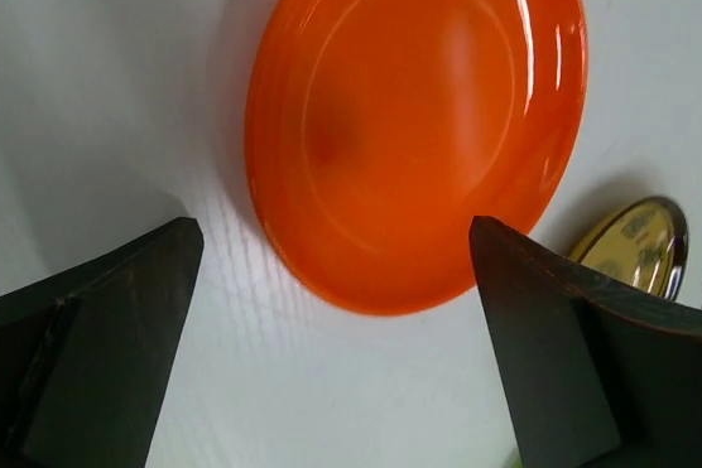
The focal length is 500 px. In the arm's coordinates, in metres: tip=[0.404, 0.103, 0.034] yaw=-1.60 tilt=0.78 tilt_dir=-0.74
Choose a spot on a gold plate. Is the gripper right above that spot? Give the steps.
Gold plate: at (638, 246)
Where the gripper would land: (305, 208)
Offset right in the image: about 0.232 m
Offset up in the image: about -0.082 m
Image right, in the arm's axes = (cos(yaw), sin(yaw)) = (cos(-1.60), sin(-1.60)) = (-0.029, -1.000)
Image up, in the arm's axes = (-sin(yaw), cos(yaw)) = (1.000, -0.029)
Move = offset right * image right + offset up * image up = 0.232 * (-0.029, -1.000) + (-0.082) * (1.000, -0.029) = (-0.089, -0.230) m
Goal = tip + move = (0.404, 0.103) + (-0.089, -0.230) = (0.315, -0.127) m
Distance to move = sqrt((-0.089)^2 + (-0.230)^2) = 0.247 m
Lined up (within 0.02 m)? 0.247 >= 0.02, so no
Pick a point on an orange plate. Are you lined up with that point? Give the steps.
Orange plate: at (418, 86)
Where the gripper would land: (305, 208)
Offset right in the image: about 0.047 m
Offset up in the image: about 0.035 m
Image right, in the arm's axes = (cos(yaw), sin(yaw)) = (cos(-1.60), sin(-1.60)) = (-0.029, -1.000)
Image up, in the arm's axes = (-sin(yaw), cos(yaw)) = (1.000, -0.029)
Move = offset right * image right + offset up * image up = 0.047 * (-0.029, -1.000) + 0.035 * (1.000, -0.029) = (0.034, -0.048) m
Goal = tip + move = (0.404, 0.103) + (0.034, -0.048) = (0.438, 0.055) m
Distance to move = sqrt(0.034^2 + (-0.048)^2) = 0.059 m
Lined up (within 0.02 m)? 0.059 >= 0.02, so no
